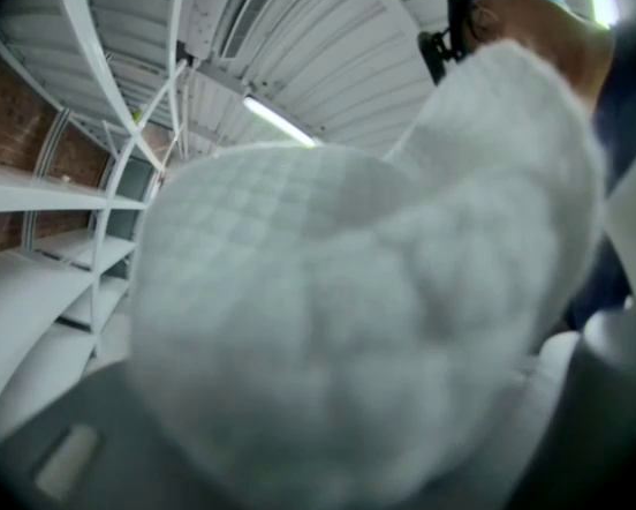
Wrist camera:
Does pixel (320, 85) appear deeper in the image than pixel (201, 134)? True or false? false
what is distance of pixel (406, 103) to the camera
Give it in feet. 4.4 ft
Pixel (392, 109) is how far from pixel (406, 103)? Give it in feet. 0.6 ft
